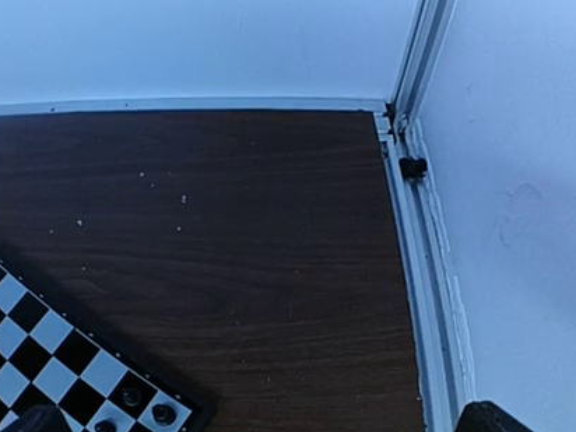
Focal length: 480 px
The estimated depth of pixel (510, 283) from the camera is 360 mm.
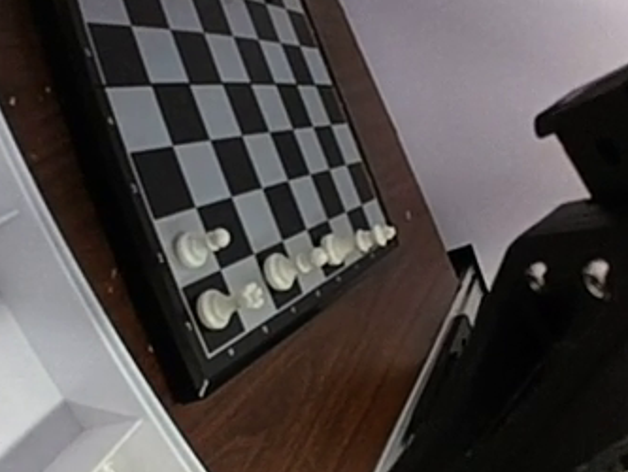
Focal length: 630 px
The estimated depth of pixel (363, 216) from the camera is 463 mm.
